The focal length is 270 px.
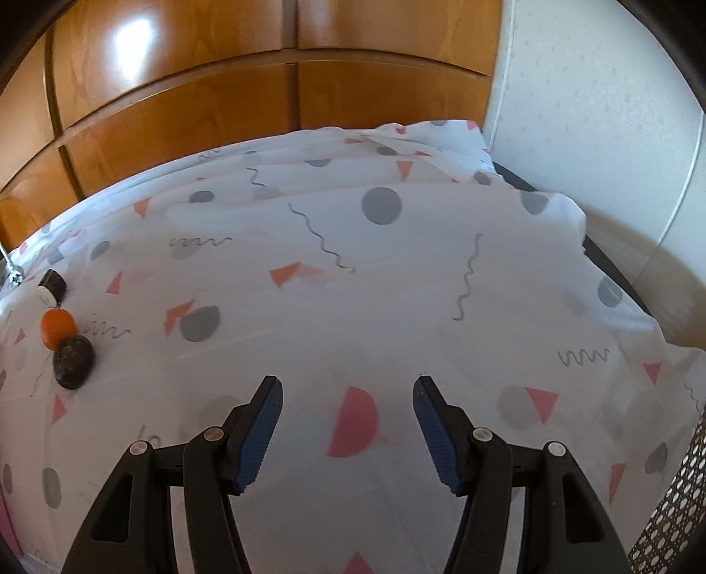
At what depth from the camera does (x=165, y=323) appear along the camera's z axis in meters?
0.159

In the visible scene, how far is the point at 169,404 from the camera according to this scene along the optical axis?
0.124 m

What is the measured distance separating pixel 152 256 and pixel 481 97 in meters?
0.595

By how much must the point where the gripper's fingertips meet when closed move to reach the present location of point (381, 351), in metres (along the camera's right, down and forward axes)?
(0.019, -0.012, 0.021)

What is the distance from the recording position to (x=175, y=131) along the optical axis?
27.2cm

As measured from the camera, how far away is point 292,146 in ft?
1.082

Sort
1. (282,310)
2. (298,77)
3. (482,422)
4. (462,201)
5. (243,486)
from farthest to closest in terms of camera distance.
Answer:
(298,77)
(462,201)
(282,310)
(482,422)
(243,486)

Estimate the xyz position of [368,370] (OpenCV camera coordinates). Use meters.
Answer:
(0.011, 0.033, 0.143)

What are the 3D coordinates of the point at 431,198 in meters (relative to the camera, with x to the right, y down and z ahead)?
(0.066, -0.086, 0.193)

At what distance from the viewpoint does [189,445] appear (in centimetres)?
6.5

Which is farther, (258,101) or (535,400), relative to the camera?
(258,101)

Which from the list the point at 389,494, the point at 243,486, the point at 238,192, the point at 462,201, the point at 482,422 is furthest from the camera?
the point at 238,192

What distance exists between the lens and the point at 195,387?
132 mm

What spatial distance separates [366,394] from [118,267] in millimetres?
257

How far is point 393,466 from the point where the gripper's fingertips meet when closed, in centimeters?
4.7

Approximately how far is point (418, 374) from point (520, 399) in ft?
0.216

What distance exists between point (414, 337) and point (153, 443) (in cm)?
16.5

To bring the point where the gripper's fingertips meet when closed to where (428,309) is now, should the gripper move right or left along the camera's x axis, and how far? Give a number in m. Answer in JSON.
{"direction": "right", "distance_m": 0.051}

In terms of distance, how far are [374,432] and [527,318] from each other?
5.38 inches

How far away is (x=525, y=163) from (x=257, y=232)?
0.477 m

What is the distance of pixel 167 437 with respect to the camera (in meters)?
0.112

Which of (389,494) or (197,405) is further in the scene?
(197,405)

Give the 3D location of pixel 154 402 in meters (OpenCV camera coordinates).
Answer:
(-0.113, 0.056, 0.123)

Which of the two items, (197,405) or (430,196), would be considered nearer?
(197,405)

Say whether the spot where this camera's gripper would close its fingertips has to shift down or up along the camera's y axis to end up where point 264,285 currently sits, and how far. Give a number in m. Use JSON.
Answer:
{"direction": "up", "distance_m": 0.052}

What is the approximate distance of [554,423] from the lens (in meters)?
0.117

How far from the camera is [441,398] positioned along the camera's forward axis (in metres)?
0.093
